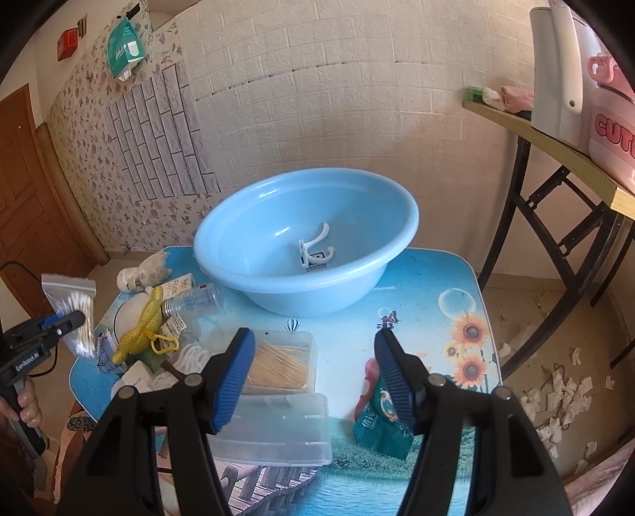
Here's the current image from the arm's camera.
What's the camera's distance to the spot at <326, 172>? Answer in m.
I'd estimate 0.351 metres.

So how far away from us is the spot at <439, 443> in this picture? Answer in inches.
I'd estimate 1.8 inches.

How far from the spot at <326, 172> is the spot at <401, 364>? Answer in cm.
Looks like 32.4 centimetres.

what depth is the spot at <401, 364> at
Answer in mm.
84 millimetres, roughly.

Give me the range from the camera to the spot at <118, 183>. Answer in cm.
100.4 centimetres, roughly.

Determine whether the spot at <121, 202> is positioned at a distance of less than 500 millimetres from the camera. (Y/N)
N

